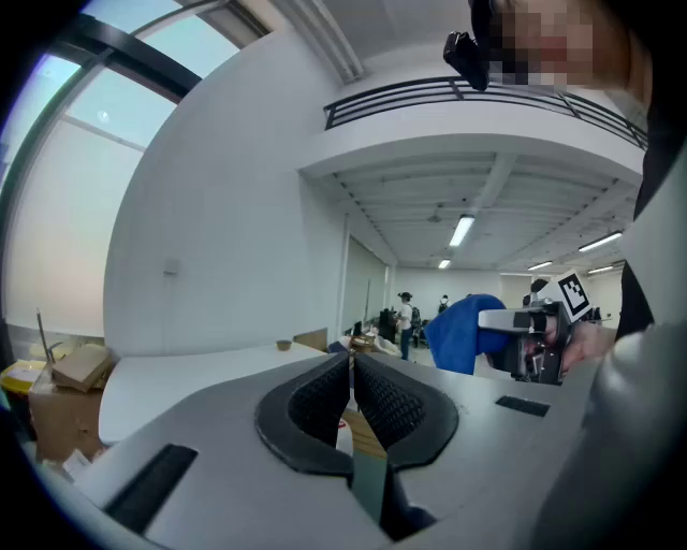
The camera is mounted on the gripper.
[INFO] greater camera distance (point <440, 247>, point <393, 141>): point <440, 247>
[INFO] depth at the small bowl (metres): 1.04
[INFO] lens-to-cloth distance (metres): 0.18
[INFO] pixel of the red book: No red book visible
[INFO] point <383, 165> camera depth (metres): 1.59
